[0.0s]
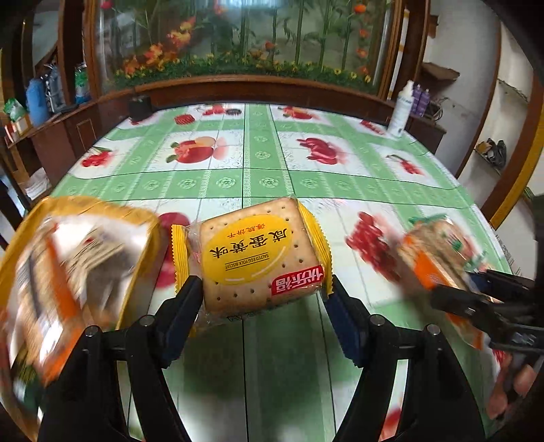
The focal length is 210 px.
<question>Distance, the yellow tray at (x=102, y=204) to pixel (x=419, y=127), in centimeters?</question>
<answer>156.4 cm</answer>
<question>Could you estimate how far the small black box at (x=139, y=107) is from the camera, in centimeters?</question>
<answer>37.0 cm</answer>
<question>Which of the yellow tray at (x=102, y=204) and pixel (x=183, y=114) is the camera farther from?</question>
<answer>pixel (x=183, y=114)</answer>
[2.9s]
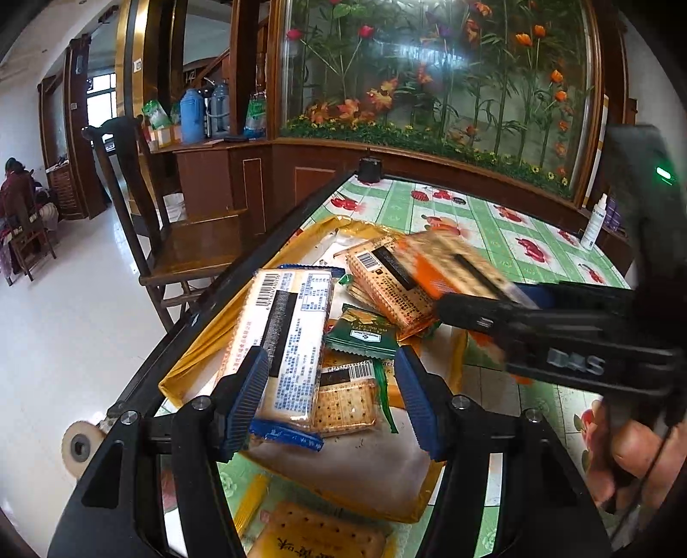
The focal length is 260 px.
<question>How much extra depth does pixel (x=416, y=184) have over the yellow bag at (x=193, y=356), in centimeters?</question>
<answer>46.6 cm</answer>
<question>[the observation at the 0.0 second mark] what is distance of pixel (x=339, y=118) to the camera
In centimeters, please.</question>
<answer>46.2 cm</answer>
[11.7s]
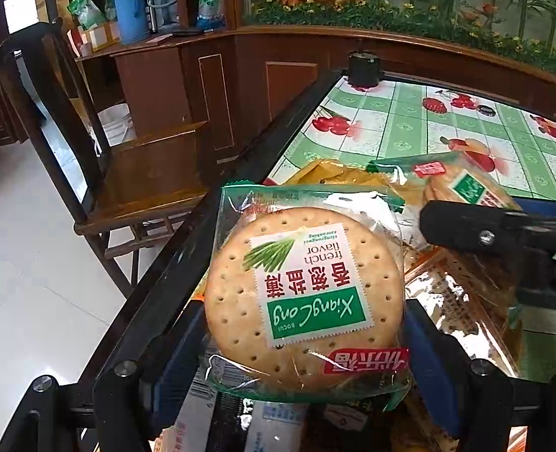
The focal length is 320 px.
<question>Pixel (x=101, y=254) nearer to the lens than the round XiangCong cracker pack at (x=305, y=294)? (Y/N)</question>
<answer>N</answer>
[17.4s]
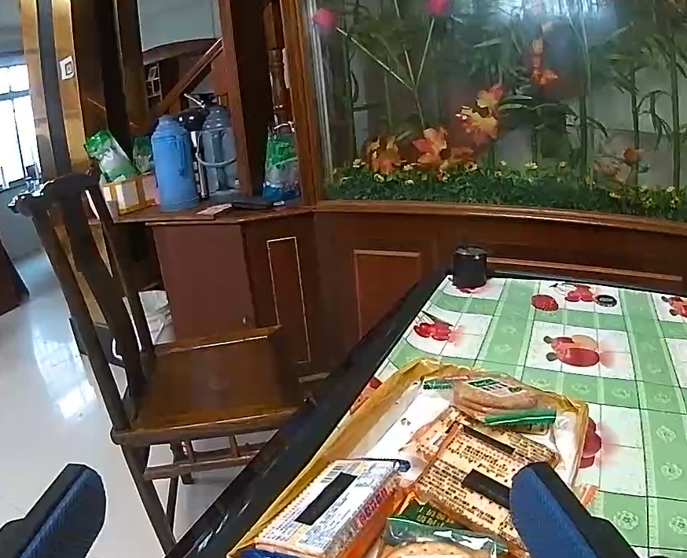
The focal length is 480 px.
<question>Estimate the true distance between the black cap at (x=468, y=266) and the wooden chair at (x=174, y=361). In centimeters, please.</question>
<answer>77.7 cm</answer>
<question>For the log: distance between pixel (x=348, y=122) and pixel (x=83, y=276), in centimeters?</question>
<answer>99.1 cm</answer>
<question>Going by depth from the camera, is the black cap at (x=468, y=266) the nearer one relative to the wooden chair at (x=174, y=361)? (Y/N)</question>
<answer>Y</answer>
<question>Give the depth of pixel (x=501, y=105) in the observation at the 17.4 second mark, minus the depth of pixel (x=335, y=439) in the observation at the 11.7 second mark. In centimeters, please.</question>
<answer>121.3 cm</answer>
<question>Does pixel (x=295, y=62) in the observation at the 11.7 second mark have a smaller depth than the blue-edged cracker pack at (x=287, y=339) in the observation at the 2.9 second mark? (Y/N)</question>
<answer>N</answer>
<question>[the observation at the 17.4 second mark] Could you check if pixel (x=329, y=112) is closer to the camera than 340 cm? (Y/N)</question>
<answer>Y</answer>
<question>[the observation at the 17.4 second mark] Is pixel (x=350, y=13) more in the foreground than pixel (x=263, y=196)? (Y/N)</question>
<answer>Y</answer>
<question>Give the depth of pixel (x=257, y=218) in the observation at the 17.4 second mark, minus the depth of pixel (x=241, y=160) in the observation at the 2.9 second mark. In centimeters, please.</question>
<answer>30.2 cm</answer>
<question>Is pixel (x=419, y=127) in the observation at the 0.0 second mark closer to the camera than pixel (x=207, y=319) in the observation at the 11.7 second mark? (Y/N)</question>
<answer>N</answer>
